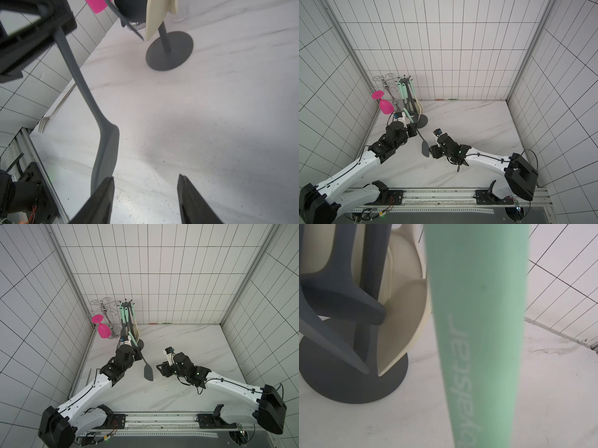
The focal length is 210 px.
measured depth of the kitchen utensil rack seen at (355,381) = 30.9 cm
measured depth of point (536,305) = 59.6 cm
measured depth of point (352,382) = 30.6 cm
